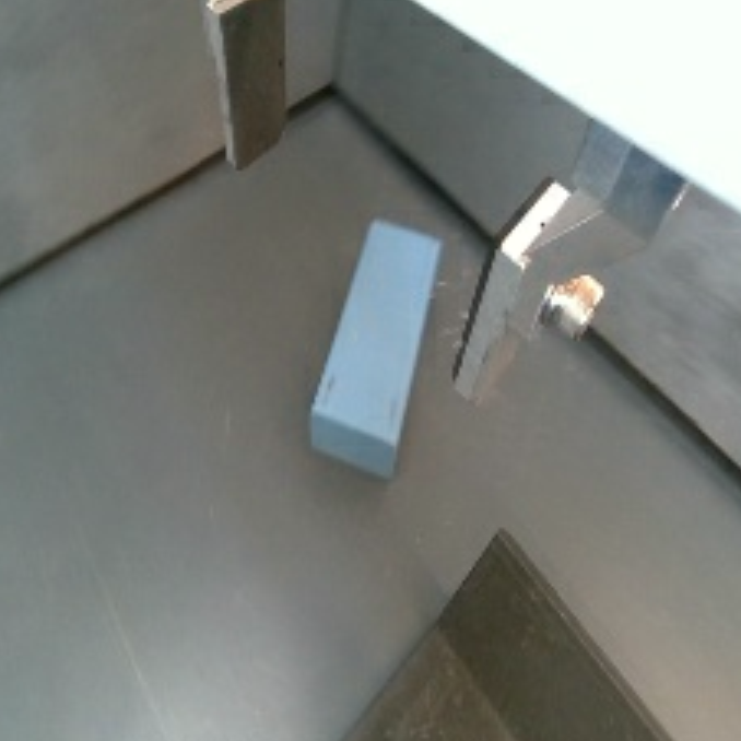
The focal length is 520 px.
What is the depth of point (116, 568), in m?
0.221
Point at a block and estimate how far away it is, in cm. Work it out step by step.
Location: (359, 408)
Endpoints: (336, 340), (417, 357)
Apparent size = √((417 − 336)² + (357 − 340)²) = 83 px
Physical size ≈ 3.8 cm
Depth = focal length × physical size ÷ apparent size = 520 × 3.8 ÷ 83 = 23.8 cm
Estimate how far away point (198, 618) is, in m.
0.212
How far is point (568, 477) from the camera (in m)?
0.244
